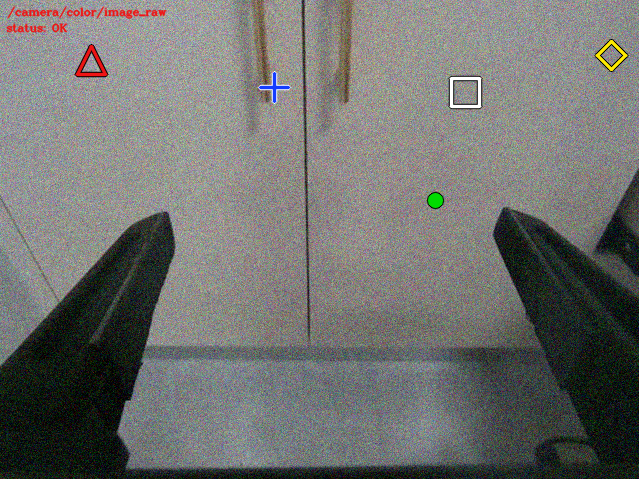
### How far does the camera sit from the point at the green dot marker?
58.5 cm.

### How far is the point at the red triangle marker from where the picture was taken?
Its depth is about 45.7 cm.

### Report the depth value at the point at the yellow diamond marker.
The depth is 46.6 cm.

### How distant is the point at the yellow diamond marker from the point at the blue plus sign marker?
About 35.2 cm.

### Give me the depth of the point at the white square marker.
Maybe 48.9 cm.

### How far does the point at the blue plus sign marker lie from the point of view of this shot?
48.1 cm, roughly.

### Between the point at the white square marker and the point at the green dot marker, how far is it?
I get 14.6 cm.

